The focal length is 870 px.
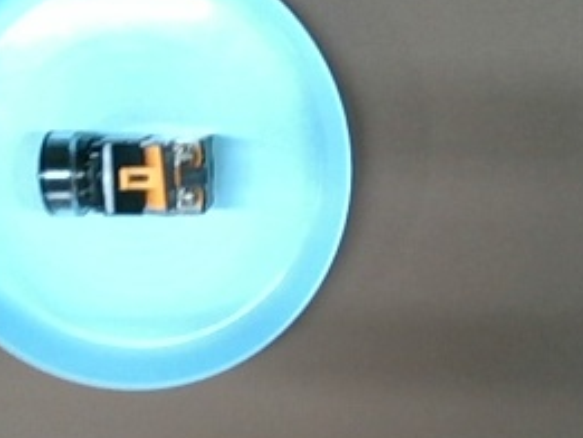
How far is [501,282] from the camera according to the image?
378mm

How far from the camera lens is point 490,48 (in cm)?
36.0

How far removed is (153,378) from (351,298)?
0.307ft

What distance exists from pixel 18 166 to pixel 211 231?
8.6 cm

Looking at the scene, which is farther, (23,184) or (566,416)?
(566,416)

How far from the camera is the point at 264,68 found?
0.353 meters

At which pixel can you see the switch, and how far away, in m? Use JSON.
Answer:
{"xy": [126, 175], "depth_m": 0.334}

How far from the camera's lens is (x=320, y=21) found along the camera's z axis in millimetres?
359

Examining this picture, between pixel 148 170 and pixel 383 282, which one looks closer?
pixel 148 170

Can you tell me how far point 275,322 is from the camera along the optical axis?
1.200ft

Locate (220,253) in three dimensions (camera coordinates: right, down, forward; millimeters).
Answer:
(-31, 15, 371)

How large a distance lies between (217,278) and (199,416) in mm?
68

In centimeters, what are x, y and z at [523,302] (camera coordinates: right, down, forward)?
(10.0, 3.7, 38.0)

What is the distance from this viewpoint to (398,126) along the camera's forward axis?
367 millimetres

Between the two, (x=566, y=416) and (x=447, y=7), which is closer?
(x=447, y=7)

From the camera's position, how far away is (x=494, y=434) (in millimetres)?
392

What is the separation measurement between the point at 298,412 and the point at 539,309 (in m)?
0.115

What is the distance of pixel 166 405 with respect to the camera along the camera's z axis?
15.38 inches
